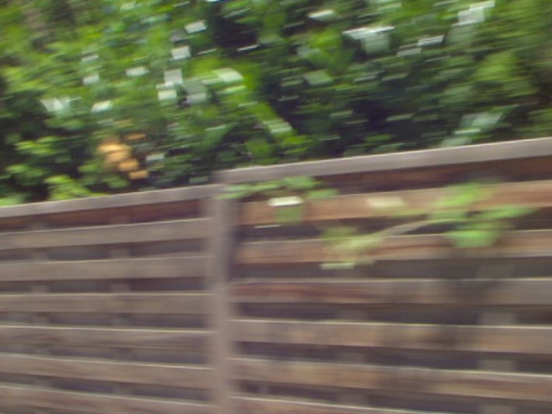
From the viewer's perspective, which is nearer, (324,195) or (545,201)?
(545,201)

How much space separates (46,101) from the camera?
14.9ft

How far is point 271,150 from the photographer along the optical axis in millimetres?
4372

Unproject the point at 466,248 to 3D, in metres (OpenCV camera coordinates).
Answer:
(0.67, 0.15, 2.95)

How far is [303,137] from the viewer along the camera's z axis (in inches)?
174

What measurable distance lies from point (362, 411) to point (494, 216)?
871mm

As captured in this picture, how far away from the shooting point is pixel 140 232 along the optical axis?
12.4ft

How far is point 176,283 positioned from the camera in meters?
3.69

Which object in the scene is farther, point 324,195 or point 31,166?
point 31,166

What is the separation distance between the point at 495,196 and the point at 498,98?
4.12 ft

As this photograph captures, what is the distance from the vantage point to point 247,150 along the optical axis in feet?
14.7

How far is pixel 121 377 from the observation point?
149 inches

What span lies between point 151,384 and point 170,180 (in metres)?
1.10

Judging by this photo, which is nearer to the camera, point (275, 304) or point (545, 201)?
point (545, 201)

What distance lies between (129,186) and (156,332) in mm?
1015

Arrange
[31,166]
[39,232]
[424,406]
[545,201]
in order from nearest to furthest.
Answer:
[545,201]
[424,406]
[39,232]
[31,166]

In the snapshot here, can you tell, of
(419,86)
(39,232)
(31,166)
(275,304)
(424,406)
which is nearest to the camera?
(424,406)

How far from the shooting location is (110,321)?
387cm

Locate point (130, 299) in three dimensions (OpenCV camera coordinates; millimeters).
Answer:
(-682, 415, 3809)

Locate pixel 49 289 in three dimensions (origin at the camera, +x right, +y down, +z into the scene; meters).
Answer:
(-1.16, 0.41, 4.13)

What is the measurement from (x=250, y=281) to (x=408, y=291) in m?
0.71

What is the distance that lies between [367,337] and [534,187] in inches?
31.6

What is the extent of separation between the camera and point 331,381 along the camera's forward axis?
10.5 ft
